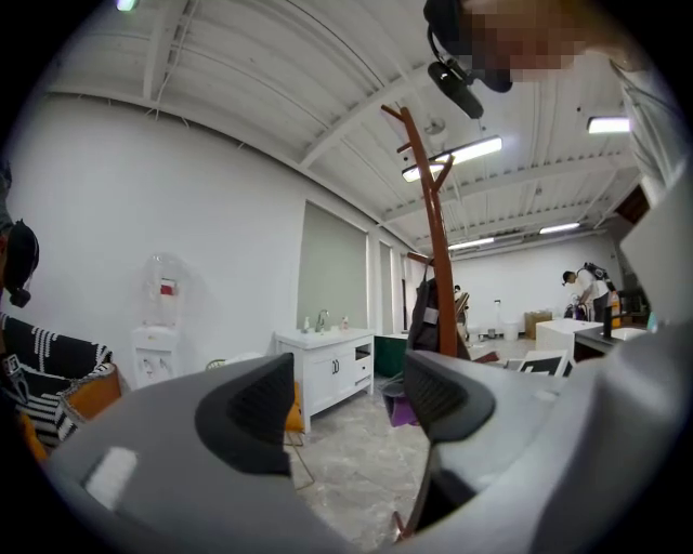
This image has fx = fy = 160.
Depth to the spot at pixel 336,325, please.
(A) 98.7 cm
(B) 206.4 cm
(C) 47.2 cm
(B) 206.4 cm
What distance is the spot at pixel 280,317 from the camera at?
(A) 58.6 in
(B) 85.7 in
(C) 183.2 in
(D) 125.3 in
(A) 58.6 in
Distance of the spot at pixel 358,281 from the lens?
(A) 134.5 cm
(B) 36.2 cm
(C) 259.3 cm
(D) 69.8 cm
(C) 259.3 cm
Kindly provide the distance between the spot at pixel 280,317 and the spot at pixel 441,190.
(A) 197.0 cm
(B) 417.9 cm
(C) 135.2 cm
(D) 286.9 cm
(D) 286.9 cm
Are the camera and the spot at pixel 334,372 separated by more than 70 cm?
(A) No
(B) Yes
(B) Yes
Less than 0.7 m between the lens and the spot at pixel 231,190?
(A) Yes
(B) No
(B) No
